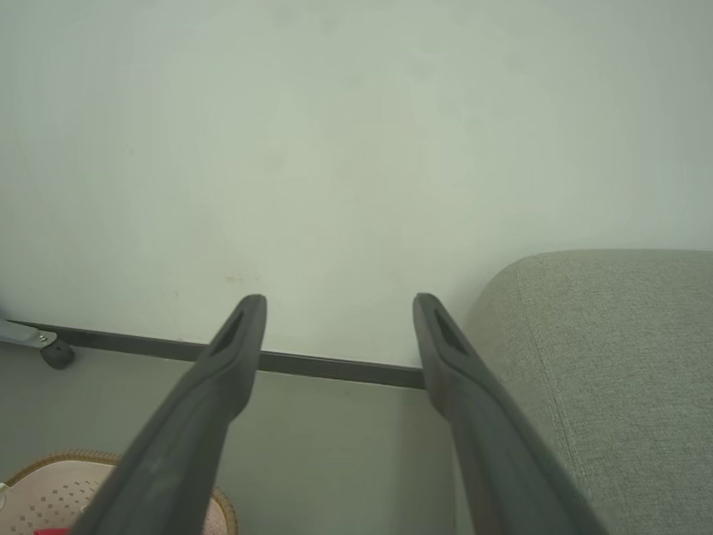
Of the seat seen at (664, 389) and the surface at (101, 41), the one in front from the camera's view is the seat seen at (664, 389).
The distance between the lens and the surface at (436, 477) is 52 cm.
Along the camera's viewing axis, the surface at (653, 162) is 39 cm out.
The Euclidean distance from the seat seen at (664, 389) to the surface at (24, 141) measures 81 cm.
The camera is separated from the surface at (12, 485) by 39 cm.
